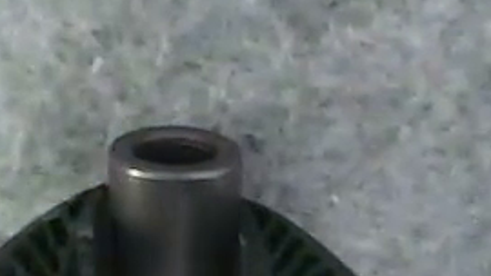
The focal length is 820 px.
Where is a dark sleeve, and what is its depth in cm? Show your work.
Location: (170, 271)
Edges: (113, 260), (240, 260)
Size in the image = 240 - 113 = 127 px
Real size ≈ 1.8 cm
Depth = focal length · real size / size in the image = 820 · 1.8 / 127 = 11.6 cm
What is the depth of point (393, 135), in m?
0.122
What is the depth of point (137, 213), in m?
0.109
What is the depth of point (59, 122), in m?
0.125
